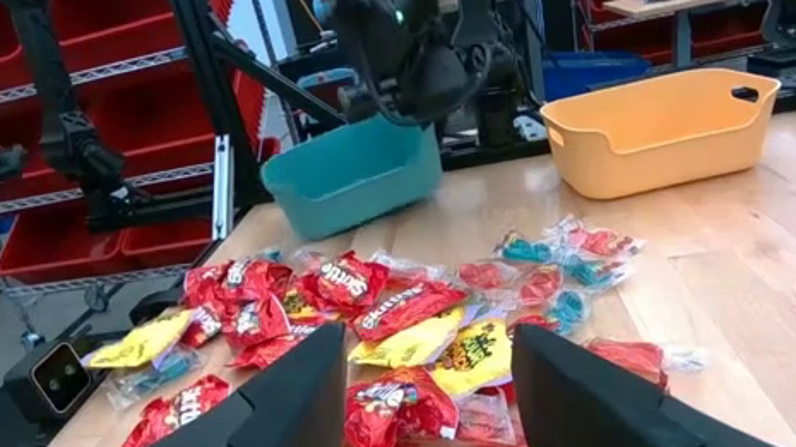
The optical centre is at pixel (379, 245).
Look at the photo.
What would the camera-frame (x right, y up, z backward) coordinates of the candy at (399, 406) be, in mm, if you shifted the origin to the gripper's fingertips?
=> 1, -65, -182
